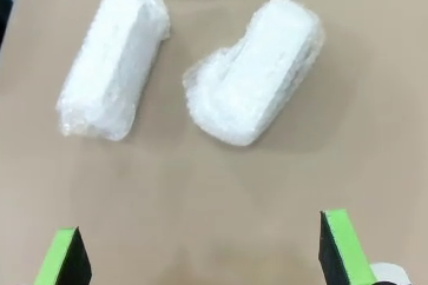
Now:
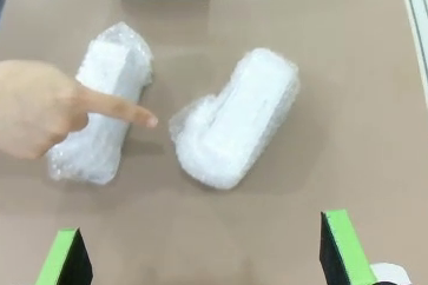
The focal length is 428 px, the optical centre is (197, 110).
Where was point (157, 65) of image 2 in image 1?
[176, 19]
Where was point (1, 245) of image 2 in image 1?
[17, 204]
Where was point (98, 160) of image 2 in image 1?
[110, 116]
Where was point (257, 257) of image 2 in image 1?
[275, 220]
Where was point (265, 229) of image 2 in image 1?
[285, 190]
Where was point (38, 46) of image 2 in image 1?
[57, 5]
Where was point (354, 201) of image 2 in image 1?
[380, 163]
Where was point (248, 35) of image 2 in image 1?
out of view
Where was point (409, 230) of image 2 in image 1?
out of view
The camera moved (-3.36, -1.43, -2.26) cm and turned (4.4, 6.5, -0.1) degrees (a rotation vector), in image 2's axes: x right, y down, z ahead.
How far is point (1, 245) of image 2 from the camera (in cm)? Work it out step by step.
In image 1: (17, 204)
Lens distortion: too large to triangulate
Estimated depth ≈ 46.6 cm
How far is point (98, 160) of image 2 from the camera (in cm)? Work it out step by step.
In image 1: (110, 116)
Lens distortion: small
With the camera's turn undone = (110, 116) rotated by (-4.4, -6.5, 0.1) degrees = (57, 149)
Parallax in x = 57 − 98 = -41 px
Pixels from centre = 57 − 197 = -140 px
Depth = (focal length × move right − pixels from centre × move ahead) / parallax = (428 × (-3.36) − (-140) × (-2.26)) / (-41) = (-1438.08 − 316.4) / (-41) = -1754.48 / (-41) = 42.8 cm
